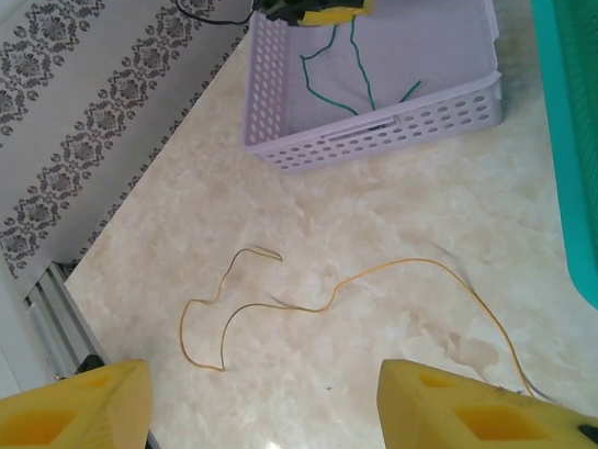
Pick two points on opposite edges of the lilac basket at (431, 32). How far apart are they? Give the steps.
Physical size ≈ 25.5 cm
Edges: (247, 84), (496, 26)
Size in the image = √((496 − 247)² + (84 − 26)²) = 256 px
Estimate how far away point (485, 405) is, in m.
0.07
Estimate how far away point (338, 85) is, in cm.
52.5
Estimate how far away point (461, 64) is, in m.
0.44
